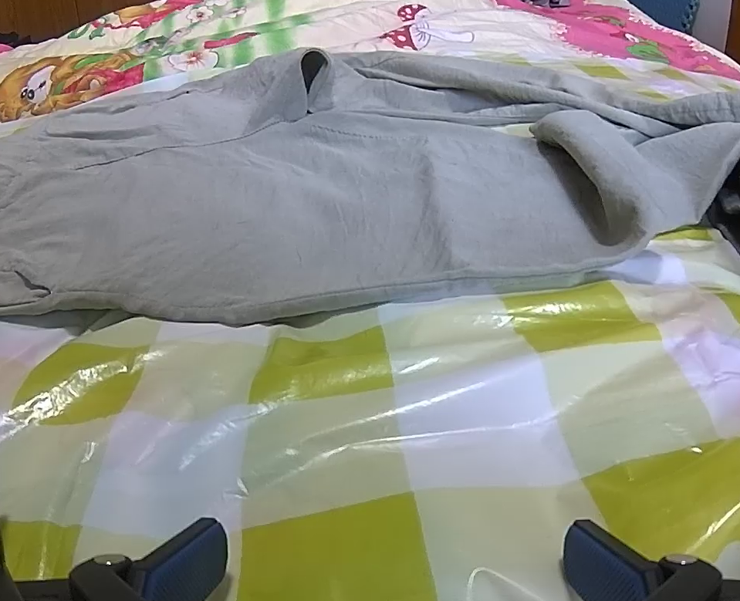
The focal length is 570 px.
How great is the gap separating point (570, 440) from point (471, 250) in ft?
0.442

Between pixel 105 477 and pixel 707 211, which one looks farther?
pixel 707 211

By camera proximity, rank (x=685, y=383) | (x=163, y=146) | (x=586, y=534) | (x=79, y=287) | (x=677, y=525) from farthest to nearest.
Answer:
(x=163, y=146) > (x=79, y=287) > (x=685, y=383) > (x=677, y=525) > (x=586, y=534)

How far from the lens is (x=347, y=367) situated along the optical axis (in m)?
0.229

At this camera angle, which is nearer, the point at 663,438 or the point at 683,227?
the point at 663,438

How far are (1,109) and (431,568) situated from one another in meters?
0.902

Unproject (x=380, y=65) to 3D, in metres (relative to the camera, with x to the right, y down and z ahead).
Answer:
(0.008, -0.231, 0.529)

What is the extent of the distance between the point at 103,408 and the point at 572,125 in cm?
31.8

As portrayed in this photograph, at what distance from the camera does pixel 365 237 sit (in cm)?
31.8

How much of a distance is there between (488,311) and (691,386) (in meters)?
0.096

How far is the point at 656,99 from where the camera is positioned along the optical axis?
20.17 inches

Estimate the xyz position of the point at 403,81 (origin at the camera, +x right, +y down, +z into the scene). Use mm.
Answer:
(28, -202, 499)

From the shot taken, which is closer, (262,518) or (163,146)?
(262,518)

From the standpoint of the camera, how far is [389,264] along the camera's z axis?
0.297 metres

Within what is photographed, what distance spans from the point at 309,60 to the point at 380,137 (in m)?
0.093

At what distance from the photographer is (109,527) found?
16.5 centimetres

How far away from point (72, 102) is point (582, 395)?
687 mm

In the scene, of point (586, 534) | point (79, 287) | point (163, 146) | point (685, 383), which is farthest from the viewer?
point (163, 146)

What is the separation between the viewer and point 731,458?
15.4 cm

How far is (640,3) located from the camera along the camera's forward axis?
85.98 inches

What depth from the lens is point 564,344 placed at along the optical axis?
22.1cm

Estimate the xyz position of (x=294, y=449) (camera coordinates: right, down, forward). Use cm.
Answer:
(-2.6, 5.0, 19.1)

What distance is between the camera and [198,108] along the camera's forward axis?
49.4 cm
